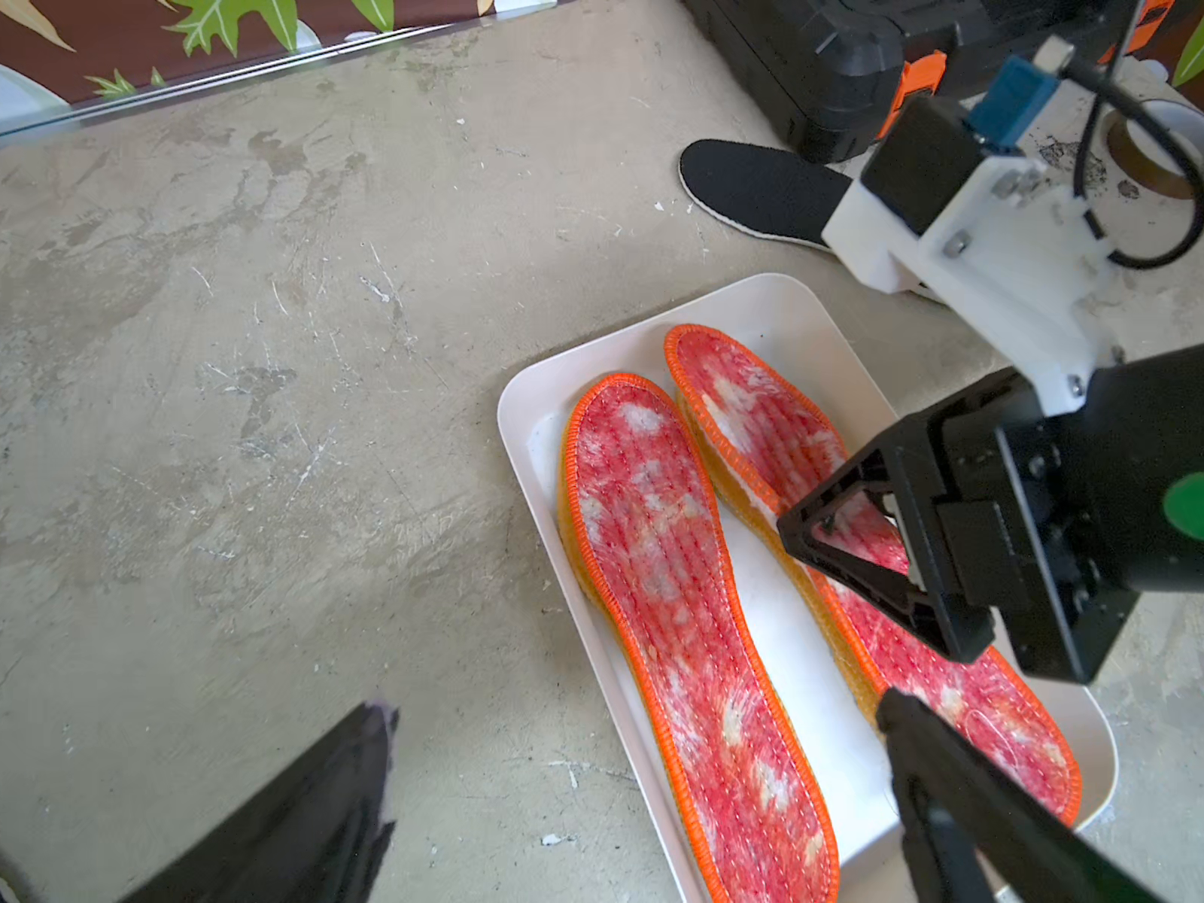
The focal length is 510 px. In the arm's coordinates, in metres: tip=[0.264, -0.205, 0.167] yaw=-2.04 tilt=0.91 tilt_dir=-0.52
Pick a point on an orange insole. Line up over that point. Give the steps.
Orange insole: pixel (639, 503)
Spot straight below the gripper: (628, 713)
Error right in the picture ≈ 0.005 m
Error up in the picture ≈ 0.088 m
Picture right, in the arm's axes = (cos(yaw), sin(yaw)) = (cos(-2.04), sin(-2.04)) = (-0.452, -0.892)
Picture up, in the arm's axes = (-sin(yaw), cos(yaw)) = (0.892, -0.452)
Move = error right · picture right + error up · picture up = 0.005 · (-0.452, -0.892) + 0.088 · (0.892, -0.452) = (0.076, -0.044) m
New position = tip + move = (0.264, -0.205) + (0.076, -0.044) = (0.340, -0.249) m
Length of the move = √(0.076² + (-0.044)²) = 0.088 m
Already lined up (within 0.02 m)? 0.088 ≥ 0.02, so no
